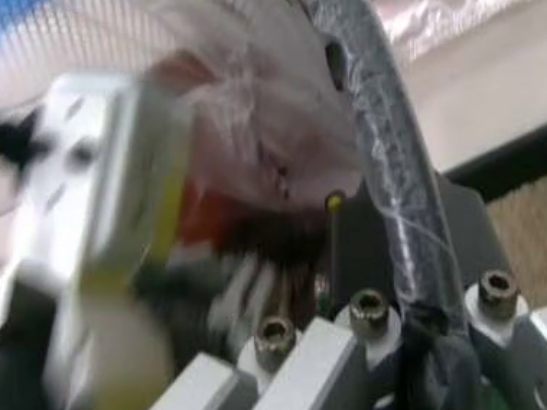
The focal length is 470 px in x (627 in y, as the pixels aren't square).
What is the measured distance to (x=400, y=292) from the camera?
0.305 feet

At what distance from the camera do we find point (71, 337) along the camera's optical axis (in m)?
0.135

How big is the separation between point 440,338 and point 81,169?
101 millimetres

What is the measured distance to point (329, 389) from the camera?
0.074m

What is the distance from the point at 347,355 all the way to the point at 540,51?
0.421 meters

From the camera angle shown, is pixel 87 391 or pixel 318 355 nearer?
pixel 318 355

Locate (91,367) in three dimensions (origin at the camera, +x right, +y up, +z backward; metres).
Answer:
(-0.048, -0.033, -0.137)

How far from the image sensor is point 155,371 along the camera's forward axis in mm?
159

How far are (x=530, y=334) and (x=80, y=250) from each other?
11.1cm

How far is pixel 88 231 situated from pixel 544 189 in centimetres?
47.3

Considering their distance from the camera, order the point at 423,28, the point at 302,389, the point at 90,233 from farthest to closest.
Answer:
the point at 423,28 > the point at 90,233 > the point at 302,389

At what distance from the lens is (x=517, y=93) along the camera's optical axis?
428 millimetres

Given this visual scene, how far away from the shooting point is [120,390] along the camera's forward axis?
0.147 meters

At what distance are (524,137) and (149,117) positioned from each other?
42.8 centimetres

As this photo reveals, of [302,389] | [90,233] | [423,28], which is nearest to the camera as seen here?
[302,389]

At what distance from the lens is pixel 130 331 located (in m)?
0.150

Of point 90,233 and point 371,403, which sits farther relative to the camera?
point 90,233

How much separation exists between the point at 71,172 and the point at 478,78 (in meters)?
0.394

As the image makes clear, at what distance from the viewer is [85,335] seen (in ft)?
0.447

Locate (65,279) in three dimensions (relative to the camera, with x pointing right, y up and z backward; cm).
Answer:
(-5.4, -1.5, -13.5)

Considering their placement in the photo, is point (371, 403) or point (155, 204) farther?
point (155, 204)

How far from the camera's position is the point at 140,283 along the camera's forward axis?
0.504ft

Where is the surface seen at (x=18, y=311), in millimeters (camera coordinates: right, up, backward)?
(-71, -22, -144)
